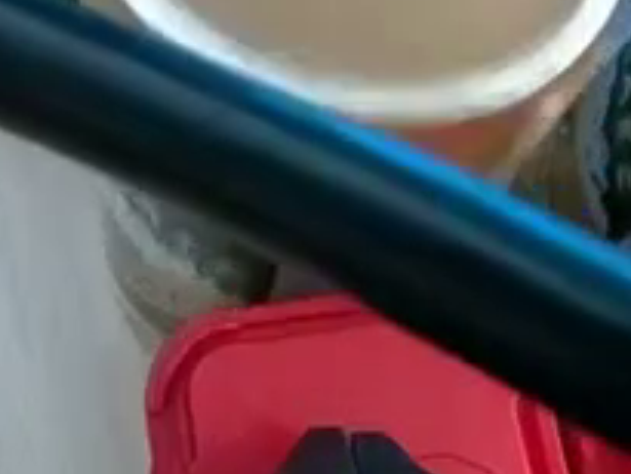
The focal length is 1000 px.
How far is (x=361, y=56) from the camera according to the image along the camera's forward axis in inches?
3.44

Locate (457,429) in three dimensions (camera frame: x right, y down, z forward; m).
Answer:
(0.016, 0.022, 0.113)

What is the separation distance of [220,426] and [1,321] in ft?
0.289

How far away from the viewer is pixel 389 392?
0.114 metres

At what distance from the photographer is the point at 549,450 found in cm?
11.0

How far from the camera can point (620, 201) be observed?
134 mm

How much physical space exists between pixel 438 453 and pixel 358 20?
50 mm

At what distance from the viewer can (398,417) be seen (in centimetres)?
11.3

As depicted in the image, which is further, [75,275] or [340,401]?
[75,275]

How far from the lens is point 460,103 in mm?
87

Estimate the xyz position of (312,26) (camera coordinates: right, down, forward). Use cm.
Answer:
(0.0, -1.8, 8.8)

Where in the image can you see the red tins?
(466, 472)

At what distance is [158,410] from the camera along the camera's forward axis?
0.367ft

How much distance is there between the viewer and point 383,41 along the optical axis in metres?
0.088

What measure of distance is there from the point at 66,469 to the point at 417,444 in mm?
88
